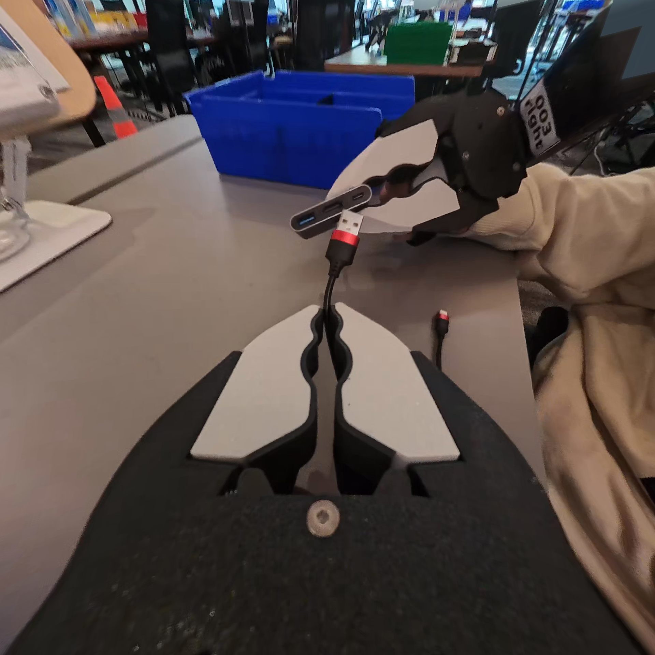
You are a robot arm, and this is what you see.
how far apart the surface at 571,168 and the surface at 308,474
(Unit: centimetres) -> ~324.0 centimetres
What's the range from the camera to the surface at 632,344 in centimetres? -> ~31.1 centimetres
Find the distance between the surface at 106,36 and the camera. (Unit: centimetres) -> ~188.7 centimetres
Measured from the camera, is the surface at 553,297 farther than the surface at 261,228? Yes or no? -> yes
